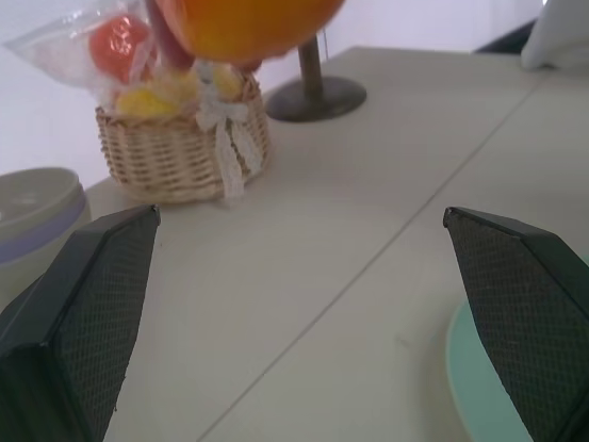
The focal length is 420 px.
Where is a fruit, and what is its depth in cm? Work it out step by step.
Location: (116, 39)
Edge pixels: (104, 71), (129, 15)
Size in the image = √((129 − 104)² + (71 − 15)²) = 61 px
Actual size ≈ 6.2 cm
Depth = focal length × actual size ÷ size in the image = 420 × 6.2 ÷ 61 = 42.7 cm
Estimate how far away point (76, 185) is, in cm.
41.8
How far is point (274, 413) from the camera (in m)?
0.255
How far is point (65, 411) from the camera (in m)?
0.060
